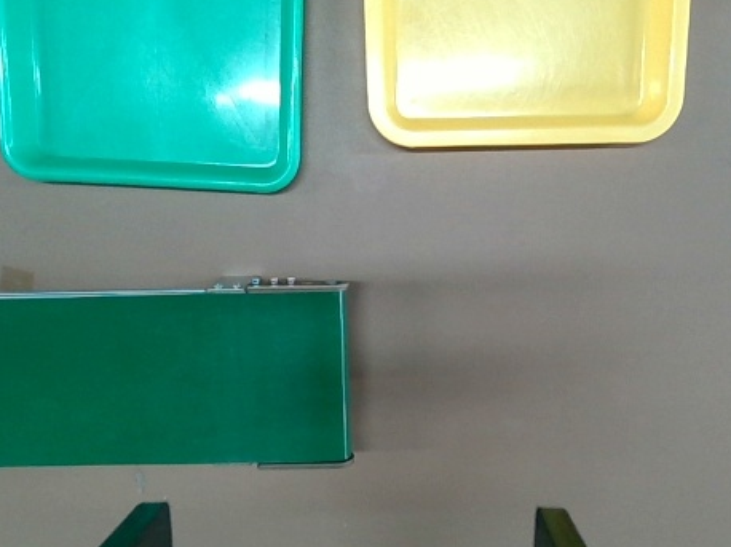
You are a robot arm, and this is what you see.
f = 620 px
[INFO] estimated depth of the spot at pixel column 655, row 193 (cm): 54.6
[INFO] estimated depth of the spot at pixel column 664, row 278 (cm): 55.7
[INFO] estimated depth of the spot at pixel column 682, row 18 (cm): 49.9
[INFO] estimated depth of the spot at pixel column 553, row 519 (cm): 13.4
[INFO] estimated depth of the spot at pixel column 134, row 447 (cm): 52.8
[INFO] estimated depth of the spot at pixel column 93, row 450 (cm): 53.0
